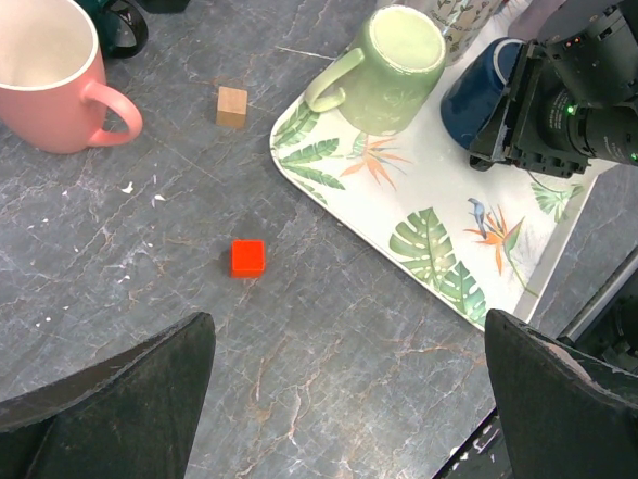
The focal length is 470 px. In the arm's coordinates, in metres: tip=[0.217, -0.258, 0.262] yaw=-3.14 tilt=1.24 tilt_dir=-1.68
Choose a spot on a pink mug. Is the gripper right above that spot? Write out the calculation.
Pink mug: at (22, 43)
Where the gripper would land: (254, 385)
Gap right in the image ≈ -0.186 m
Gap up in the image ≈ 0.224 m
Image right, in the arm's axes = (cos(yaw), sin(yaw)) = (cos(-3.14), sin(-3.14)) = (-1.000, -0.002)
Image up, in the arm's axes = (-sin(yaw), cos(yaw)) = (0.002, -1.000)
Move = gap right × image right + gap up × image up = -0.186 × (-1.000, -0.002) + 0.224 × (0.002, -1.000) = (0.186, -0.224) m
New position = tip + move = (0.217, -0.258) + (0.186, -0.224) = (0.403, -0.482) m
Distance to move = √(0.186² + (-0.224)²) = 0.291 m
Lined up (within 0.02 m)? 0.291 ≥ 0.02, so no
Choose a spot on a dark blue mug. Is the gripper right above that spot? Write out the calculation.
Dark blue mug: at (472, 97)
Where the gripper would land: (254, 385)
Gap right in the image ≈ 0.182 m
Gap up in the image ≈ 0.269 m
Image right, in the arm's axes = (cos(yaw), sin(yaw)) = (cos(-3.14), sin(-3.14)) = (-1.000, -0.002)
Image up, in the arm's axes = (-sin(yaw), cos(yaw)) = (0.002, -1.000)
Move = gap right × image right + gap up × image up = 0.182 × (-1.000, -0.002) + 0.269 × (0.002, -1.000) = (-0.181, -0.269) m
New position = tip + move = (0.217, -0.258) + (-0.181, -0.269) = (0.036, -0.527) m
Distance to move = √((-0.181)² + (-0.269)²) = 0.324 m
Lined up (within 0.02 m)? 0.324 ≥ 0.02, so no
